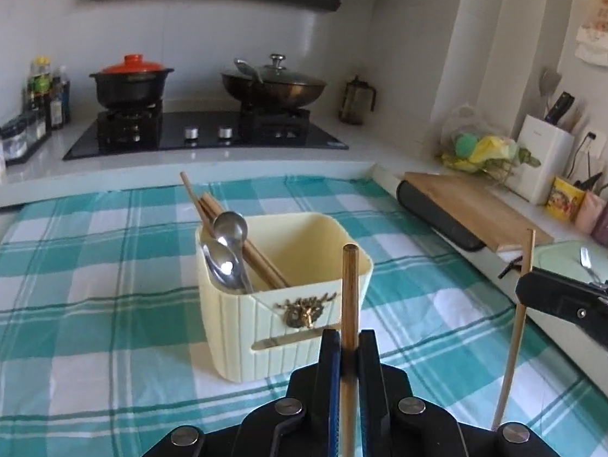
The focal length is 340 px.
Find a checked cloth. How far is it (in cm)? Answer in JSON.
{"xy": [82, 356], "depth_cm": 28.2}
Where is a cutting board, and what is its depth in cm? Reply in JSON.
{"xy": [464, 196], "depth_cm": 72.2}
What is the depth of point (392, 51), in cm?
105.7
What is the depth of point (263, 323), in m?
0.286
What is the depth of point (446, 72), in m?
0.883
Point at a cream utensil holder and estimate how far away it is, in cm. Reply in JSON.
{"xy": [252, 344], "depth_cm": 30.1}
